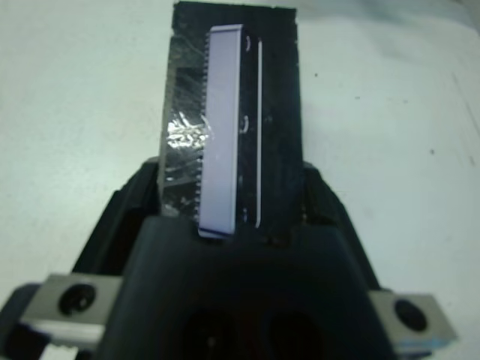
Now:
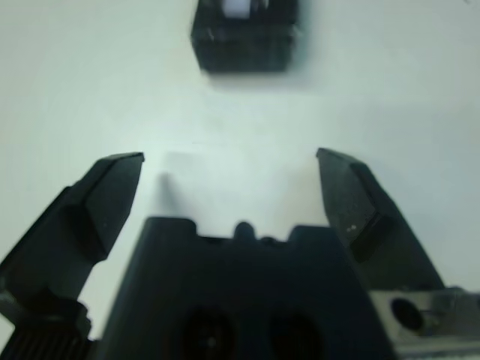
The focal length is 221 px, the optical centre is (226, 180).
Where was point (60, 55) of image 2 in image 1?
out of view
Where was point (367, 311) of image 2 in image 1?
on the gripper
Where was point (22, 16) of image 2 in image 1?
out of view
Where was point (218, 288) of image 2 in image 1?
on the gripper
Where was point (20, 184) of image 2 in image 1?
out of view
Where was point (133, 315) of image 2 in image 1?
on the gripper
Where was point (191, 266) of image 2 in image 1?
on the gripper
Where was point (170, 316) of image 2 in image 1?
on the gripper
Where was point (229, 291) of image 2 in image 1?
on the gripper
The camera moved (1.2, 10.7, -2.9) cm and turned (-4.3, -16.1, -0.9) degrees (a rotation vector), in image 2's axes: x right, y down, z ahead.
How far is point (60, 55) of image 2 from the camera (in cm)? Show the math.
Match in image 1: out of view, so can't triangulate
Depth ≈ 16.1 cm
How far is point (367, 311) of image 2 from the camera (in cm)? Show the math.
Match in image 1: it moves with the camera, so can't triangulate
Depth ≈ 4.3 cm
